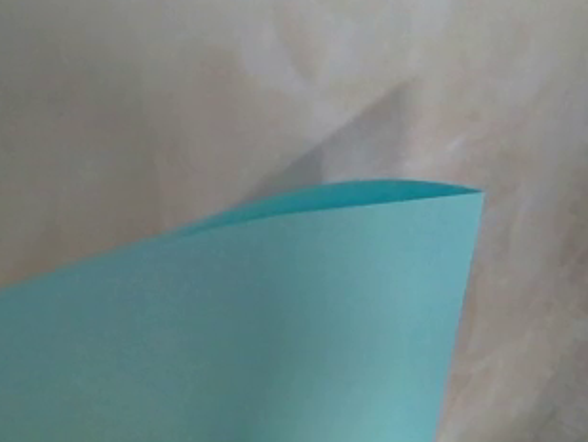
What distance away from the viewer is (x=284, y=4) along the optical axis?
0.076 metres

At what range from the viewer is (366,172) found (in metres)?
0.094

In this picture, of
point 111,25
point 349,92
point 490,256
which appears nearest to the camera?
point 111,25

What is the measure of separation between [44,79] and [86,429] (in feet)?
0.116

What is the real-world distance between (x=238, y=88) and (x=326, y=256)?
1.01 inches

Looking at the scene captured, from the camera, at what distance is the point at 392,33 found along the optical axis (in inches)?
3.52

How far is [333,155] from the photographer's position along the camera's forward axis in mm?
89

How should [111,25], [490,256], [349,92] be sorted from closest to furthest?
[111,25] → [349,92] → [490,256]

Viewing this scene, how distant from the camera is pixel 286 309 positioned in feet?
0.294

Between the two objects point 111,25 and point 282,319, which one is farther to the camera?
point 282,319

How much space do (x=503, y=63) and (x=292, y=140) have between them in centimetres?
4.2

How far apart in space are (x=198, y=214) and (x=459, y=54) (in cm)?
4.5

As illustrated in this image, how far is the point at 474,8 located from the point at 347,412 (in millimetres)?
57

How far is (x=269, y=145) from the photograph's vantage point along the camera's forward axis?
80 mm

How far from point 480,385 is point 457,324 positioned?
26 millimetres

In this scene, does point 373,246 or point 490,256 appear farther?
point 490,256

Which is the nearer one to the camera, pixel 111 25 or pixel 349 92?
pixel 111 25

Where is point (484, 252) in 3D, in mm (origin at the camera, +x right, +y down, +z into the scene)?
(30, 5, 122)

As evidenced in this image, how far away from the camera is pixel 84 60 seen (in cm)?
6.2

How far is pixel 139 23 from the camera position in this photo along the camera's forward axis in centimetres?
6.4

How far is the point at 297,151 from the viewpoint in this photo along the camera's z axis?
3.31 inches

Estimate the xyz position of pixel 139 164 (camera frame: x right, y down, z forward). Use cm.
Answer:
(-1.4, -0.5, 6.9)

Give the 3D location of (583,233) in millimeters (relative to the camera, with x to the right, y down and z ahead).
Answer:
(55, 2, 149)
